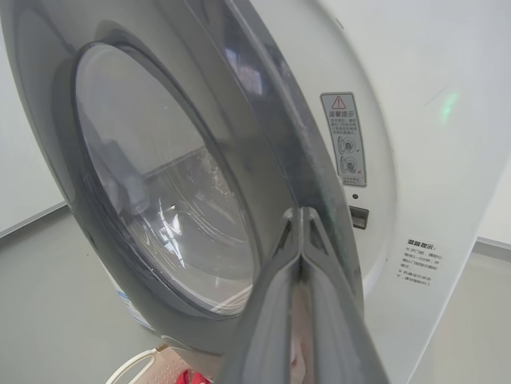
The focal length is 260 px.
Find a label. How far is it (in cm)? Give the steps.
Pixel: (337, 102)
Edges: (336, 93), (357, 185)
Span in the image = sqrt((357 - 336)^2 + (185 - 93)^2) = 94 px
Physical span: about 8.0 cm
Depth = focal length * physical span / span in the image = 260 * 8.0 / 94 = 22.1 cm
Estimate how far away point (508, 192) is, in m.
0.728
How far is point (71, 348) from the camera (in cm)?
57.7
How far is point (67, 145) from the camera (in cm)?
28.0
